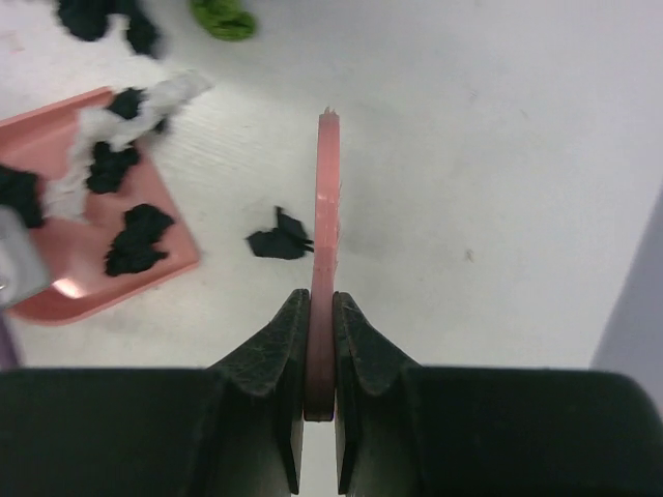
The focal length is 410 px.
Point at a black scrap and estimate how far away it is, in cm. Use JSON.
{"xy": [286, 242], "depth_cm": 33.5}
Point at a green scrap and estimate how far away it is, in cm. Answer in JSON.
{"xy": [222, 18], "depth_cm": 28.5}
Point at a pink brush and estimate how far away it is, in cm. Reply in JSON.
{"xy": [318, 388], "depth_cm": 11.2}
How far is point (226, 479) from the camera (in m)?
0.037
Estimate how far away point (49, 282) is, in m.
0.184
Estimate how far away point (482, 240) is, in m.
0.382
